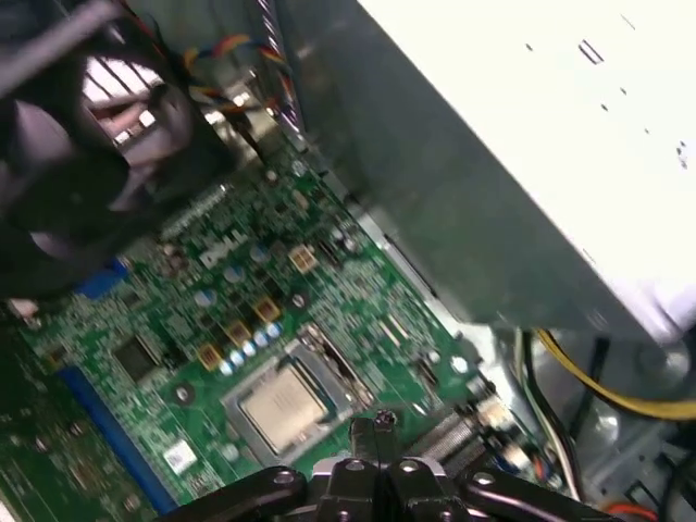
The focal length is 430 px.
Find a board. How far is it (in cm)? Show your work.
Location: (219, 263)
Endpoints: (136, 445), (385, 256)
Size in the image = sqrt((385 - 136)^2 + (445 - 256)^2) = 313 px
True size: about 15.9 cm
Depth = focal length * true size / size in the image = 430 * 15.9 / 313 = 21.8 cm
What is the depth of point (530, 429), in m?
0.220
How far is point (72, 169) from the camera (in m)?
0.121
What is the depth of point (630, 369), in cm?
22.9
